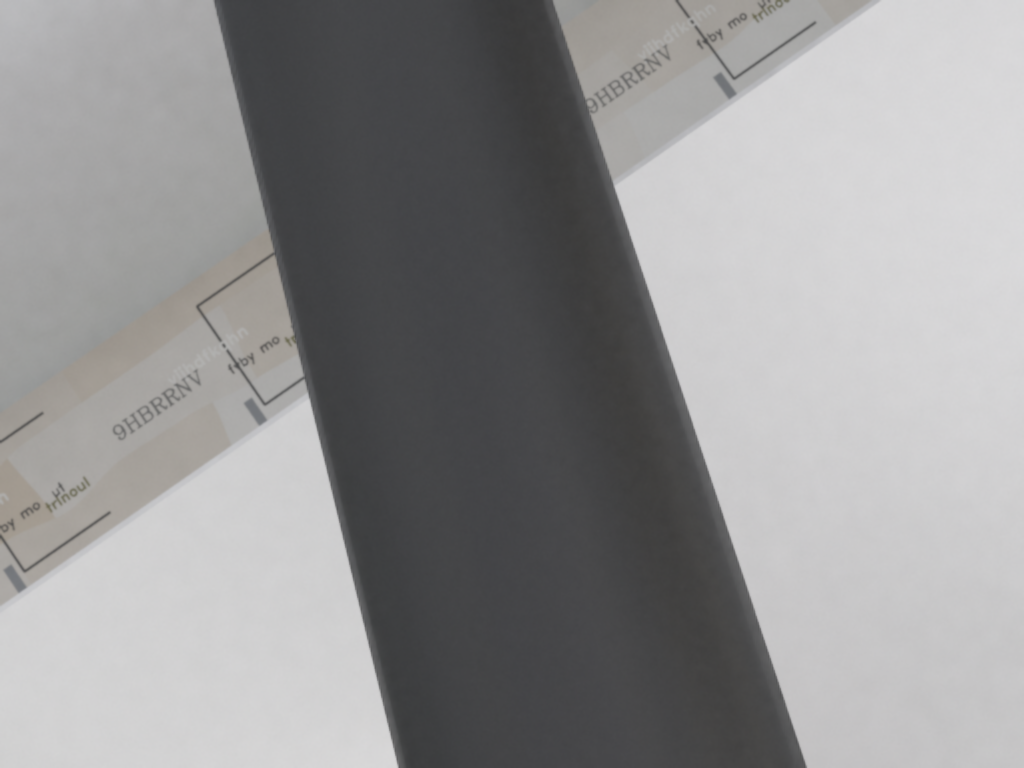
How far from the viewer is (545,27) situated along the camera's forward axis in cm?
37.2

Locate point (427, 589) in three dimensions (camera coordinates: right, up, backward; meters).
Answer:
(-0.015, -0.037, -0.316)

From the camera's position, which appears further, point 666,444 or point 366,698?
point 366,698

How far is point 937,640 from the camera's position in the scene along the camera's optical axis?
0.53 m

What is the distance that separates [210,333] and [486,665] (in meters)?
1.00

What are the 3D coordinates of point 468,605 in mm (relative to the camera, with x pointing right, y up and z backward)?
(-8, -39, -311)

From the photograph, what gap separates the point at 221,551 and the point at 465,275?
0.744 ft

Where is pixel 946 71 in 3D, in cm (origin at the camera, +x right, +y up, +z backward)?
(13.5, 9.7, -54.5)

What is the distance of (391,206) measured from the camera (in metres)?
0.34

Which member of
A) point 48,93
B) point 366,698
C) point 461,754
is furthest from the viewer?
point 48,93

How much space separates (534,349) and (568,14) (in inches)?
39.04

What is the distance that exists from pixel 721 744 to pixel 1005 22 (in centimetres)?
32.3

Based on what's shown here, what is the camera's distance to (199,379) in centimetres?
127.5

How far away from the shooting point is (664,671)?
11.97 inches

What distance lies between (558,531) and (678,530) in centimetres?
2.4

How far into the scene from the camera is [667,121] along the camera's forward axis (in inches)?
50.83

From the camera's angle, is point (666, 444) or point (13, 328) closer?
point (666, 444)

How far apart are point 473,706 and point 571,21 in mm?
1046

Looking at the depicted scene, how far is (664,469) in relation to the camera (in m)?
0.33

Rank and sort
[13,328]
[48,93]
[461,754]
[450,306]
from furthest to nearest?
[13,328] > [48,93] > [450,306] > [461,754]

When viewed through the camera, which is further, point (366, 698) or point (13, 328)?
point (13, 328)

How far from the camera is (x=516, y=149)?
1.135ft

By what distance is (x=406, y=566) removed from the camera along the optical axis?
12.60 inches
